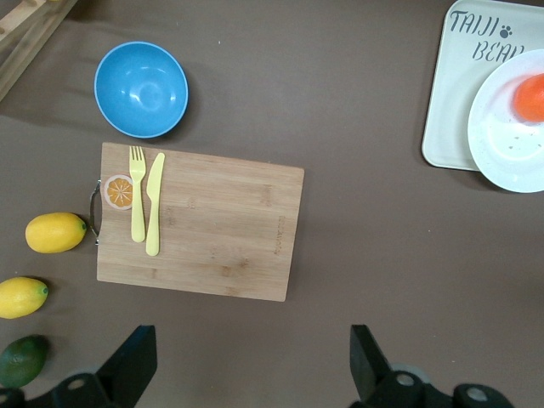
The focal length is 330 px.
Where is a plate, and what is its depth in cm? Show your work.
Location: (505, 144)
Opposite edges: (505, 62), (505, 189)
Apparent span = 189 − 62 = 127 px
True span ≈ 20.8 cm
Depth = focal length × true span ÷ apparent span = 330 × 20.8 ÷ 127 = 54.0 cm
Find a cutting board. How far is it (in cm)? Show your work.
Location: (229, 212)
Opposite edges: (102, 211), (294, 234)
Apparent span = √((294 − 102)² + (234 − 211)²) = 193 px
True span ≈ 32.3 cm
Depth = focal length × true span ÷ apparent span = 330 × 32.3 ÷ 193 = 55.2 cm
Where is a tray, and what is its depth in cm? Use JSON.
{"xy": [484, 31], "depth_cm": 53.0}
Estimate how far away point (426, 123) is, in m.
0.548
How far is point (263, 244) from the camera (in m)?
0.563
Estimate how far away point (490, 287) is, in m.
0.604
